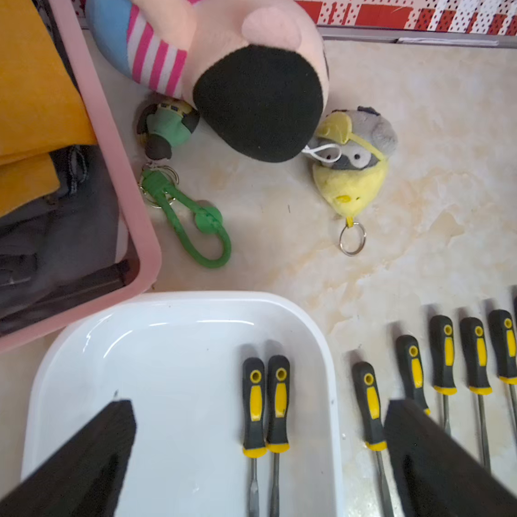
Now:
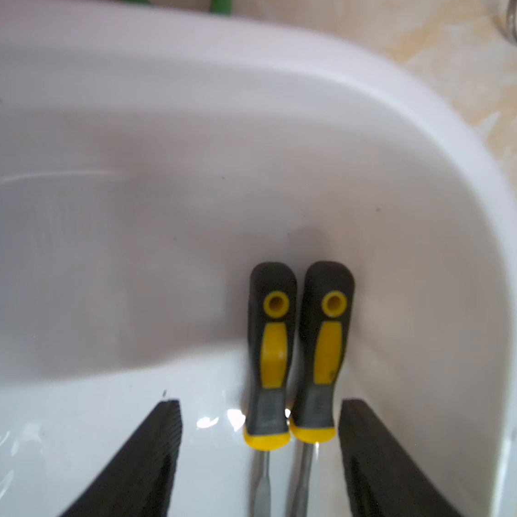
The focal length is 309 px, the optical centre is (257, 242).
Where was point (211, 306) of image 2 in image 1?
[225, 381]
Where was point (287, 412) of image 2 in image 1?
[264, 437]
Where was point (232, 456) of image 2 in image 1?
[236, 469]
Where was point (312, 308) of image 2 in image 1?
[271, 378]
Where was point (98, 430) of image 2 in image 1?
[167, 455]
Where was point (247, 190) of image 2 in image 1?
[240, 324]
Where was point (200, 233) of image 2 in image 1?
[219, 345]
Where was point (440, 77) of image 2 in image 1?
[318, 270]
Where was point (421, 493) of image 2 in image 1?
on the gripper
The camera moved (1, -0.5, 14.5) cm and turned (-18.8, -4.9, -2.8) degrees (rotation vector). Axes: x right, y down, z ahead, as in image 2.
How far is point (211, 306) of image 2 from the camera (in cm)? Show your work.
Same point in image 1: (225, 381)
Lens distortion: small, but non-square pixels can throw off triangulation
Estimated depth ~ 11.3 cm
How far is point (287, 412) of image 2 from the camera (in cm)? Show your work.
Same point in image 1: (264, 437)
Lens distortion: small, but non-square pixels can throw off triangulation
Estimated depth ~ 11.6 cm
